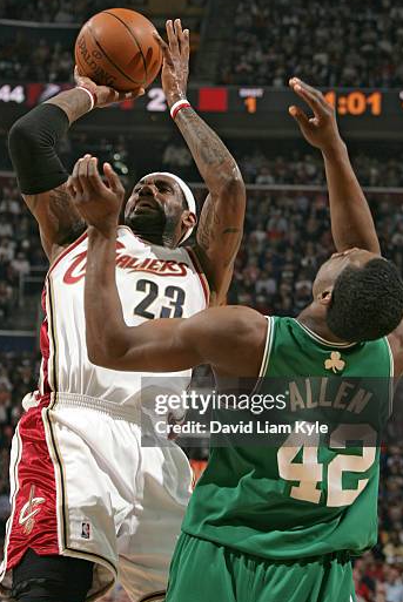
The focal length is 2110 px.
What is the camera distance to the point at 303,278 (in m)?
35.0

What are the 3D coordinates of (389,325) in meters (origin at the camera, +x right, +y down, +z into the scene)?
(0.49, 0.06, 5.47)

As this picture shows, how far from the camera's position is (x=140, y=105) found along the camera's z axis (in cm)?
3795

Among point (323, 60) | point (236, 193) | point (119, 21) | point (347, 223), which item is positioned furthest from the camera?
point (323, 60)

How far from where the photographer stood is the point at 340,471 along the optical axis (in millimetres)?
5675

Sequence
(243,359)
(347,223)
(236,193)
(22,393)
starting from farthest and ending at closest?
(22,393)
(236,193)
(347,223)
(243,359)

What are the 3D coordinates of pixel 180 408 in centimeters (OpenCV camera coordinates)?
(-8, 41, 806)

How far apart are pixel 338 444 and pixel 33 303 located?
98.6ft

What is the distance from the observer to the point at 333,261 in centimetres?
588

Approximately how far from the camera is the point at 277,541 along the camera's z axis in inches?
219

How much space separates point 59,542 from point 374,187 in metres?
33.7

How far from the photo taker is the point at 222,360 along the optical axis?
18.0 feet

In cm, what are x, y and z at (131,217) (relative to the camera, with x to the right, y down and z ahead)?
(-29, -35, 872)

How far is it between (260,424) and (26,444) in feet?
6.52

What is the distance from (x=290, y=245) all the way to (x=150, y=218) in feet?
92.4

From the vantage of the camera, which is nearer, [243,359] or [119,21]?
[243,359]

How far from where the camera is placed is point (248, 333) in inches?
215

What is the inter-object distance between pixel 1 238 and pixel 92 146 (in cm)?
494

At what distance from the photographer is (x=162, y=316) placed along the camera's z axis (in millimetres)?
7922

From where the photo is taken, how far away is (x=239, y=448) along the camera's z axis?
225 inches

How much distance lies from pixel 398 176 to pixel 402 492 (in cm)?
1548

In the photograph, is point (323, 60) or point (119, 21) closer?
point (119, 21)
